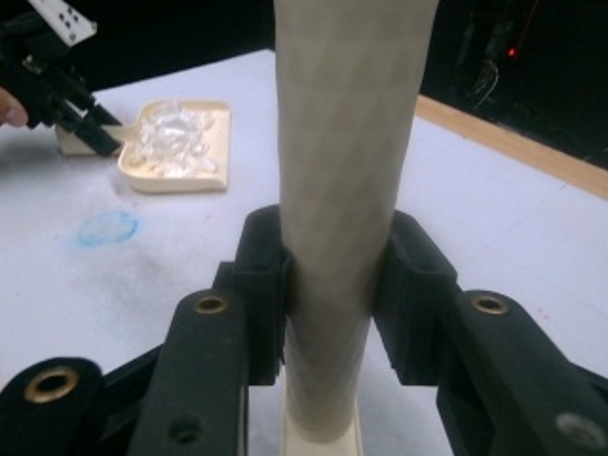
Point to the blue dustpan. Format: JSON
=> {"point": null}
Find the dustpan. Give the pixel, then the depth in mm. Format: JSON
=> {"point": [177, 147], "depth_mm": 411}
